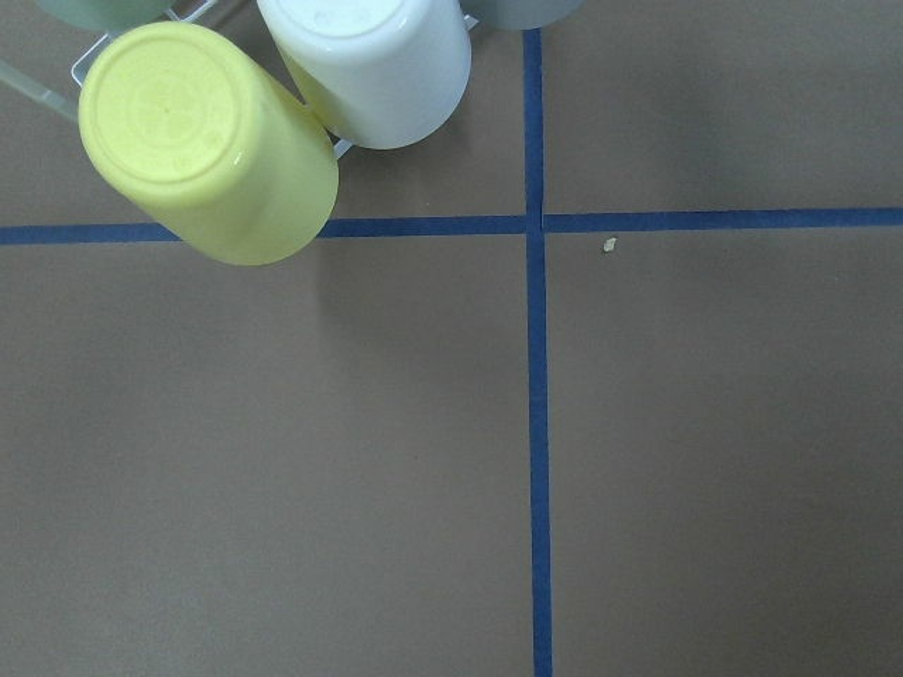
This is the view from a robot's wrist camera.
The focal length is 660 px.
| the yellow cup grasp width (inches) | 2 |
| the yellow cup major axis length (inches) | 4 |
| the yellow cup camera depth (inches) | 8 |
